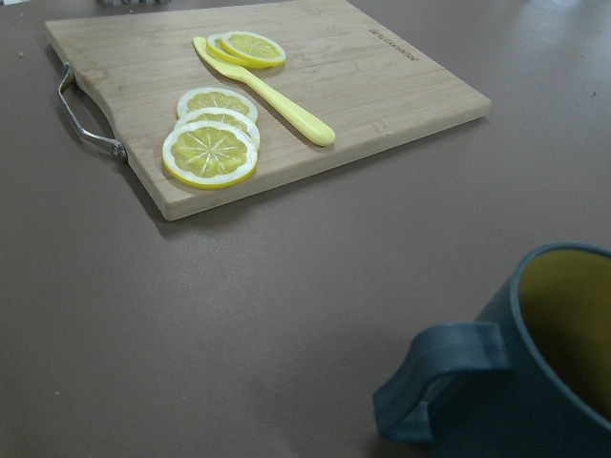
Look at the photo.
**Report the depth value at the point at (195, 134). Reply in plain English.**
From where the picture was taken, the point at (195, 134) is about 11.4 inches away.

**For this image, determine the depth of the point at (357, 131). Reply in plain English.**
The distance from the camera to the point at (357, 131) is 13.6 inches.

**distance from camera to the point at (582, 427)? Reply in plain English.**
Looking through the camera, the point at (582, 427) is about 5.2 inches away.

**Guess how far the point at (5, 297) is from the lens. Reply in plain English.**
Looking through the camera, the point at (5, 297) is about 8.5 inches away.

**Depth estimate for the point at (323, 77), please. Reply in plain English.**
Looking through the camera, the point at (323, 77) is about 15.4 inches away.

